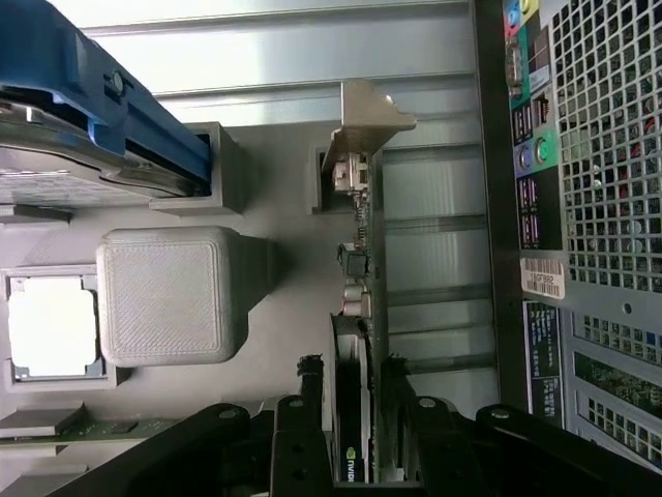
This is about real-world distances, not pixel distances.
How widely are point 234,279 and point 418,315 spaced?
6.41 inches

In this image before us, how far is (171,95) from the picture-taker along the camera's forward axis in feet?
0.742

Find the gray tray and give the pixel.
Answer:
[279,269]

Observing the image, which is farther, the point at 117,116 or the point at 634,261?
the point at 634,261

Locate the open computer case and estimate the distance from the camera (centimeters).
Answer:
(600, 155), 14.8 centimeters

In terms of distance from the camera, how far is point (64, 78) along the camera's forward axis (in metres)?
0.075

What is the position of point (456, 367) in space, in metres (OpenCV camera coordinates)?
(0.072, 0.064, 0.231)

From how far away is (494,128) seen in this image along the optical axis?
0.210 meters

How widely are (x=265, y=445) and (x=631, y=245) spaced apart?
134 millimetres

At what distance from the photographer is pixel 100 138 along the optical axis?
93 mm

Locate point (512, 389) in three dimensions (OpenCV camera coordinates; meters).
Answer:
(0.097, 0.073, 0.216)

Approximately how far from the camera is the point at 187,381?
221 millimetres

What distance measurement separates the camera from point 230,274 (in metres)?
0.084

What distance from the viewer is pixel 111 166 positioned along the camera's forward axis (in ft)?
0.379

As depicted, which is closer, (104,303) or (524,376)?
(104,303)

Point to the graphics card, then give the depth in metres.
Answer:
(358, 260), 0.153 metres

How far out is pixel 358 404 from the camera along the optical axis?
5.82 inches

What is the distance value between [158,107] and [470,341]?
7.64 inches

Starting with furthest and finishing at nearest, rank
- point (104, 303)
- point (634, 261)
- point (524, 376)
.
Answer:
1. point (524, 376)
2. point (634, 261)
3. point (104, 303)

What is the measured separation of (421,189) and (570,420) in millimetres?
145
